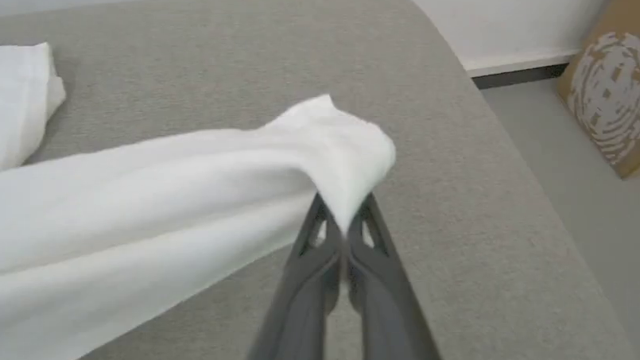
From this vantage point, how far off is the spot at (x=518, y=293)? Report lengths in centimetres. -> About 23.6 centimetres from the camera.
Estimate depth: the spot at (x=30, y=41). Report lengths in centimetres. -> About 35.4 centimetres from the camera.
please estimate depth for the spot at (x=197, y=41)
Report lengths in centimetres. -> Around 35.4 centimetres.
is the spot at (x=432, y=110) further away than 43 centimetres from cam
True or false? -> False.
